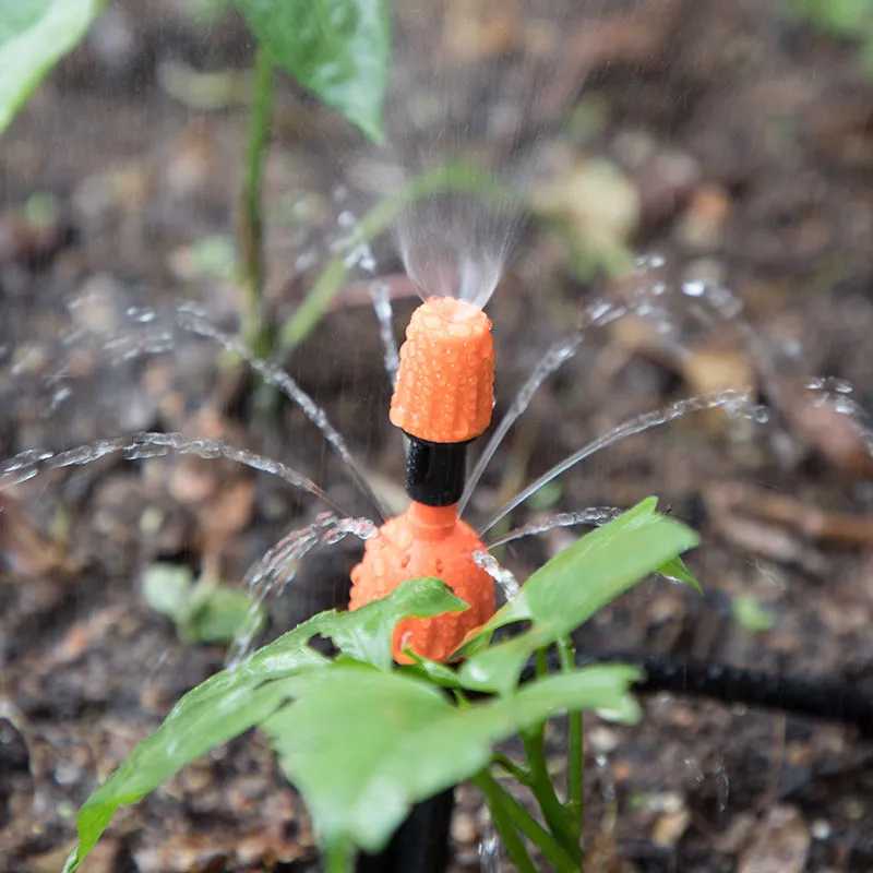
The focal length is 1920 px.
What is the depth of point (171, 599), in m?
0.35
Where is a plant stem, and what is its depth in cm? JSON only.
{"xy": [254, 203], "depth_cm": 34.8}
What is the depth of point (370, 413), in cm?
39.0
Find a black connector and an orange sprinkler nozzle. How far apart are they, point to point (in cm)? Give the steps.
Black connector: at (435, 471), depth ≈ 23.7 cm
Orange sprinkler nozzle: at (434, 474), depth ≈ 23.7 cm
Difference across the image ≈ 0.0 cm
Depth difference = 23.7 - 23.7 = 0.0 cm
Straight-line distance = √(difference across the image² + depth difference²) = √(0.0² + 0.0²) = 0.0 cm
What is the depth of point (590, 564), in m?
0.20
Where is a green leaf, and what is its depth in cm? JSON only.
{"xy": [405, 740], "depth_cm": 18.1}
